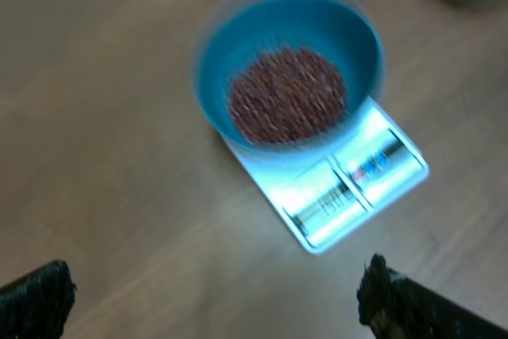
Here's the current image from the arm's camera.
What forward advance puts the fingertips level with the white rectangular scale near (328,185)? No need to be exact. About 21 centimetres
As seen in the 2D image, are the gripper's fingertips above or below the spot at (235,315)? Above
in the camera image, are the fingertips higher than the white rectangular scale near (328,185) No
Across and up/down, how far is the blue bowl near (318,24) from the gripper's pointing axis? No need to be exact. Right by 10 centimetres / up by 7 centimetres
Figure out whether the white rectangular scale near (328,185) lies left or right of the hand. Right
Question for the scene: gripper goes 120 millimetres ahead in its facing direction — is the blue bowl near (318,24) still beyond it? Yes
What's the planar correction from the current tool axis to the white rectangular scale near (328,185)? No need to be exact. Right by 11 centimetres / down by 8 centimetres
